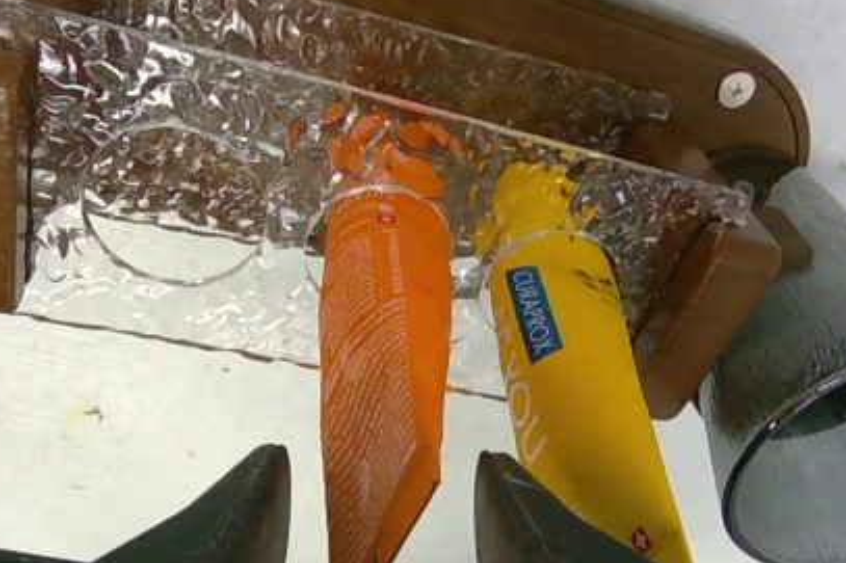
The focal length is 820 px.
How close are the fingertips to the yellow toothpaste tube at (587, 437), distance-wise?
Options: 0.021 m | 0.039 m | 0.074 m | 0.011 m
0.039 m
